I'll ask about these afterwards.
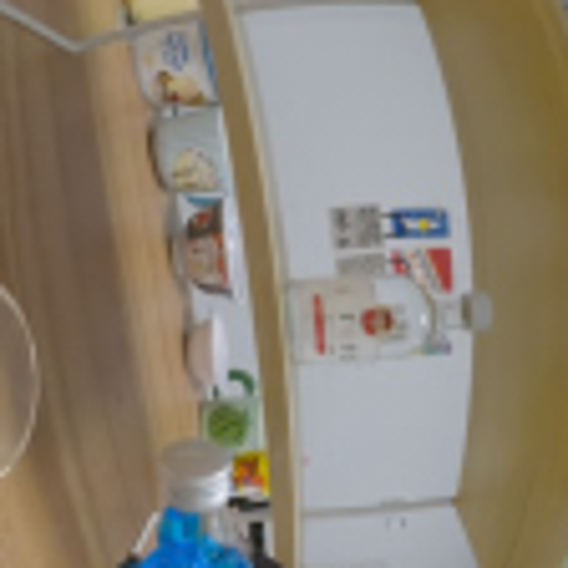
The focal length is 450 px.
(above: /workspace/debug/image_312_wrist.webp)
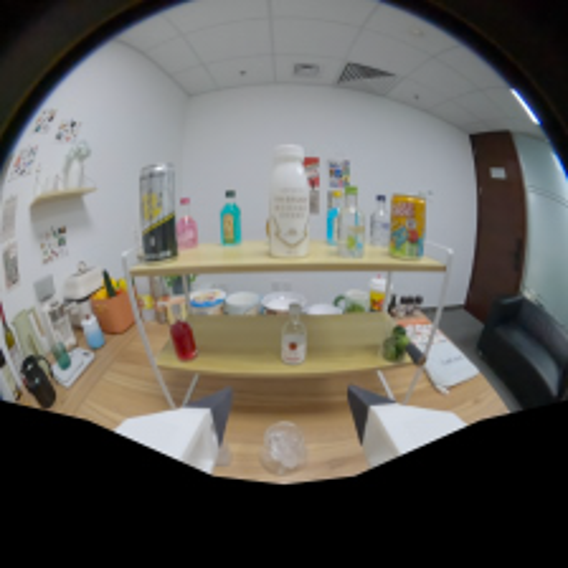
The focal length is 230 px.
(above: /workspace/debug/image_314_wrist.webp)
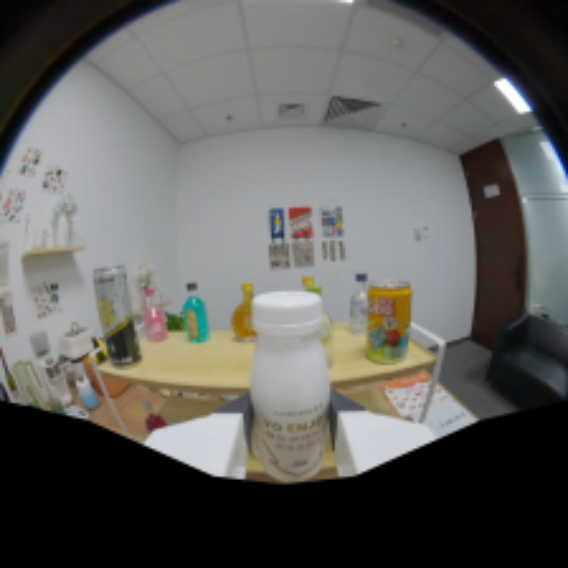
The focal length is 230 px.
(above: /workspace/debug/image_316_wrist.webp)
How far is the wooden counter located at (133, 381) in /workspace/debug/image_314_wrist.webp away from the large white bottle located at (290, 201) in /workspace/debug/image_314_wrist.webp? 0.586 metres
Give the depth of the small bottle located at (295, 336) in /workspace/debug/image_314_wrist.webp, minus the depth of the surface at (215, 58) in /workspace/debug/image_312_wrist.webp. 0.166 metres
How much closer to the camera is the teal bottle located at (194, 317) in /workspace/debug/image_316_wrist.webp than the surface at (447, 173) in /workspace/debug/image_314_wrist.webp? 1.454 metres
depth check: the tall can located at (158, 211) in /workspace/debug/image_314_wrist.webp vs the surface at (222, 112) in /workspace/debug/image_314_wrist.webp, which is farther The surface at (222, 112) in /workspace/debug/image_314_wrist.webp
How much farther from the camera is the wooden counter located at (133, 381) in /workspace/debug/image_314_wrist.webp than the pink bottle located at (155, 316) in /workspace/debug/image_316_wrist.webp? 0.106 metres
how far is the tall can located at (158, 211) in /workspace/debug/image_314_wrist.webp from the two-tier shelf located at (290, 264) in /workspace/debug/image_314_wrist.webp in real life 0.193 metres
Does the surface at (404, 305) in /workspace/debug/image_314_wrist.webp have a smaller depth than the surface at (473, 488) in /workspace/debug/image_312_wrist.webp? No
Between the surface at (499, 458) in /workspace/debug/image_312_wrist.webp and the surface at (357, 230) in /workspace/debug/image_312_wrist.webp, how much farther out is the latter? 1.693 metres
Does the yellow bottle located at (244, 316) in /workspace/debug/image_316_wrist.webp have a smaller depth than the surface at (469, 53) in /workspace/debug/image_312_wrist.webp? No
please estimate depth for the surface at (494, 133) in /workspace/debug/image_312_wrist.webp 0.270 metres
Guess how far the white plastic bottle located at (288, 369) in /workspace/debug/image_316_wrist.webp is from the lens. 0.095 metres
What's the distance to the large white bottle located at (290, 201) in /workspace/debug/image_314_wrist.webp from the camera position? 0.256 metres
